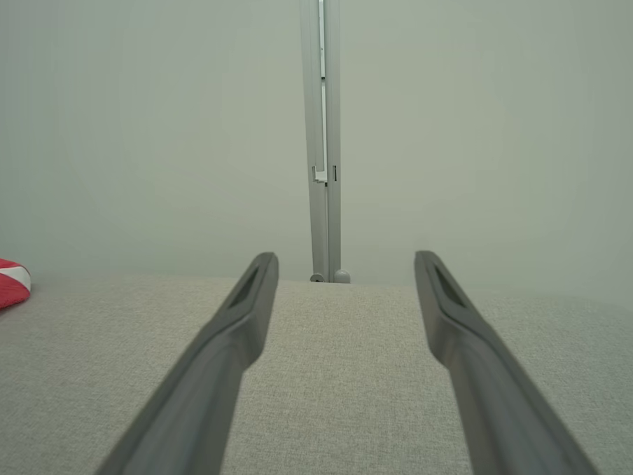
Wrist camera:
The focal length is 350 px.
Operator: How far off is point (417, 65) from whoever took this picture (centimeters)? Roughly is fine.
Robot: Roughly 68cm
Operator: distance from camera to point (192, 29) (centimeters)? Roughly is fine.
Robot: Roughly 73cm
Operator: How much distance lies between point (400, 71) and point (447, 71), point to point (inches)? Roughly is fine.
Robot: Roughly 4in
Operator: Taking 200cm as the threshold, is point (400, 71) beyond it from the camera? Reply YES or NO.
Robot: NO
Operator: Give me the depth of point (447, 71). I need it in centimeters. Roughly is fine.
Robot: Roughly 67cm
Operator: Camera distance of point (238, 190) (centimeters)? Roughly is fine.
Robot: Roughly 83cm
